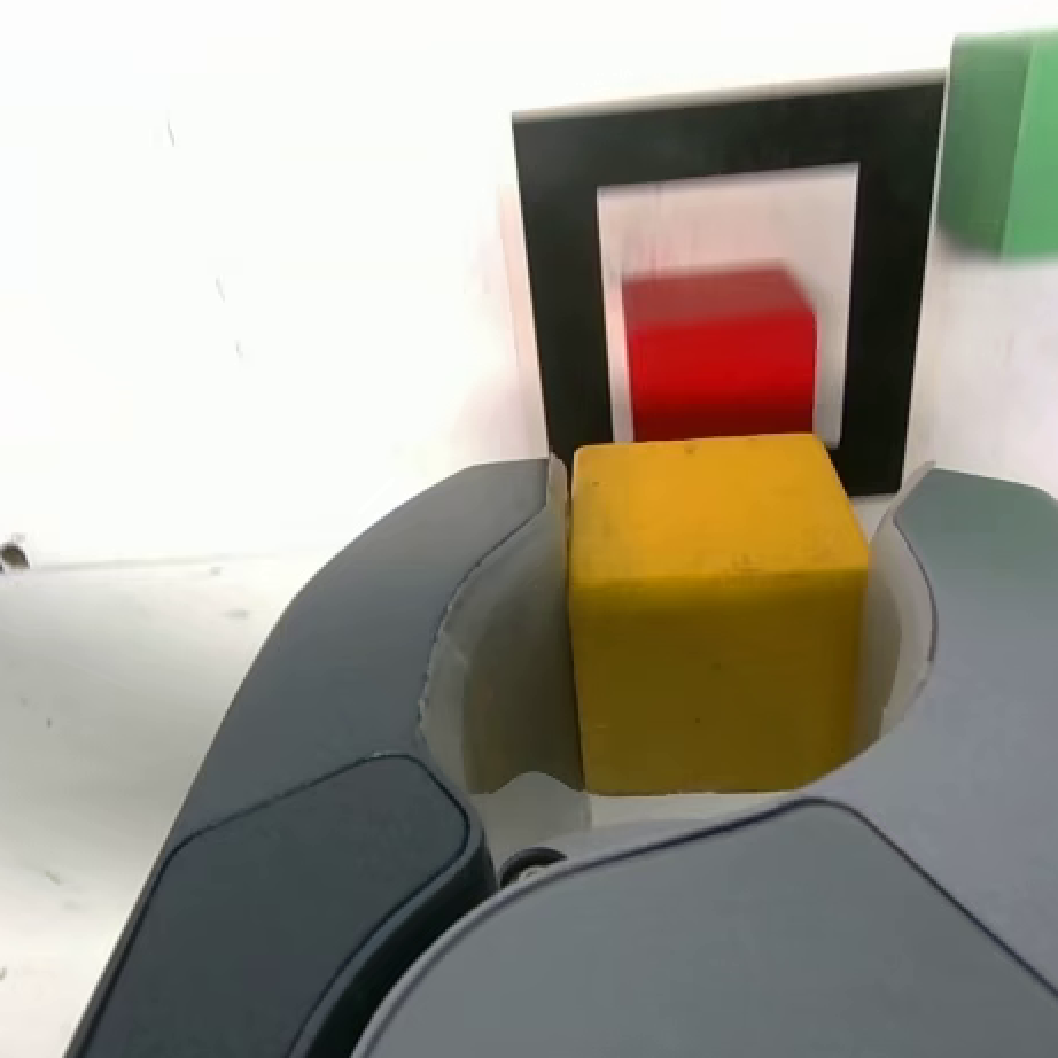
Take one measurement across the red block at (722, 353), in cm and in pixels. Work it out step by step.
Real span ≈ 3.9 cm
Edges: (628, 359), (816, 348)
Span in the image = √((816 - 628)² + (359 - 348)²) = 188 px
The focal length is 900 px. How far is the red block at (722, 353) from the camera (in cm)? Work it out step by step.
Depth = focal length · real span / span in the image = 900 · 3.9 / 188 = 18.7 cm
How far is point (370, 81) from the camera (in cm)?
20.0
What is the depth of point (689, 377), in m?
0.189
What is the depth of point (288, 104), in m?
0.203
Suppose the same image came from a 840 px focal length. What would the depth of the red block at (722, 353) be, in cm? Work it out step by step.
Depth = focal length · real span / span in the image = 840 · 3.9 / 188 = 17.4 cm
